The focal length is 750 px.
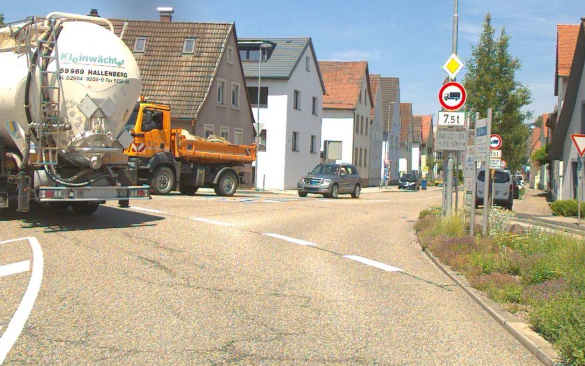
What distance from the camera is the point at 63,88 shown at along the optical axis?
13163 mm

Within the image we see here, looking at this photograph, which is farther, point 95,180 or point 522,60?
point 522,60

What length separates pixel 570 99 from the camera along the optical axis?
39.2 meters

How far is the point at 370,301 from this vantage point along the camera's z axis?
323 inches

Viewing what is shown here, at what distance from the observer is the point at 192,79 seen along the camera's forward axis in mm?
38843

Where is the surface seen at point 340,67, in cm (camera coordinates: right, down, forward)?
(451, -1028, 7047)

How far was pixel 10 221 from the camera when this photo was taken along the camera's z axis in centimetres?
1496

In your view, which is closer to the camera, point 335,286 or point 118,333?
point 118,333

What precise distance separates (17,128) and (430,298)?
898cm

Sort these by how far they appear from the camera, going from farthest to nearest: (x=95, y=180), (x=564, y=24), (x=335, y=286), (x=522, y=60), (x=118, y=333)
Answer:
(x=564, y=24), (x=522, y=60), (x=95, y=180), (x=335, y=286), (x=118, y=333)

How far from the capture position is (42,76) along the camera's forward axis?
43.4 feet

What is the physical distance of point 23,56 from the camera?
1364cm

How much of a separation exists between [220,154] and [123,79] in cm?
1375

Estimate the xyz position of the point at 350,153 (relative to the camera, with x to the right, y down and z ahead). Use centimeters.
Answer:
(520, -250, 6728)

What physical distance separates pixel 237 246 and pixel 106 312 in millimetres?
5174

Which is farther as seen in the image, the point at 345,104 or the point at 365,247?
the point at 345,104

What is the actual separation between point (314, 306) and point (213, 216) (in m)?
9.68

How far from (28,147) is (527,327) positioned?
33.1 ft

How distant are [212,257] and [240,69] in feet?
105

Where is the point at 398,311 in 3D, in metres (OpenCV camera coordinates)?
(1.07, 1.24, 7.72)

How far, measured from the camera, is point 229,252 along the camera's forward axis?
11.6 meters

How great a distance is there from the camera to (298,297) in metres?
8.24

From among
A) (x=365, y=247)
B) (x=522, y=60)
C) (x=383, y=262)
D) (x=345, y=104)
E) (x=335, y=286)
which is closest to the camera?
(x=335, y=286)
